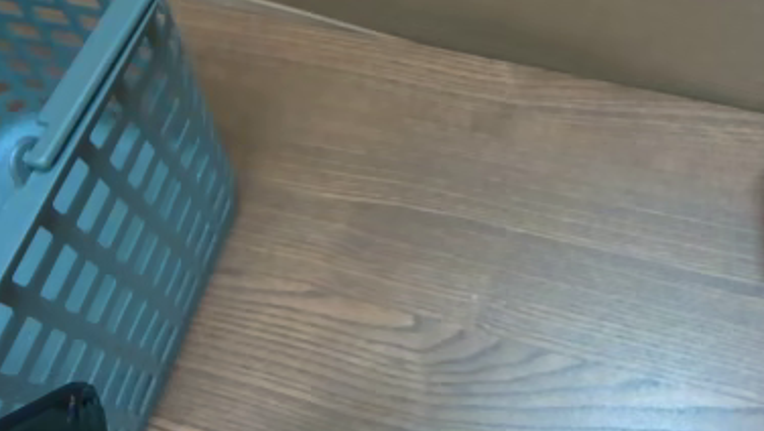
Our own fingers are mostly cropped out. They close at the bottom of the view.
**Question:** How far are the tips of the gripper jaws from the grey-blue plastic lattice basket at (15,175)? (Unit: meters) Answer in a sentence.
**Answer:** The separation between the fingertips and the grey-blue plastic lattice basket at (15,175) measures 0.259 m.

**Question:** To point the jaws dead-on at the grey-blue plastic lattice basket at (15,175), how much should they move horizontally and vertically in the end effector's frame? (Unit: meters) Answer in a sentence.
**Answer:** It's 0.181 m left and 0.045 m down in the gripper's frame.

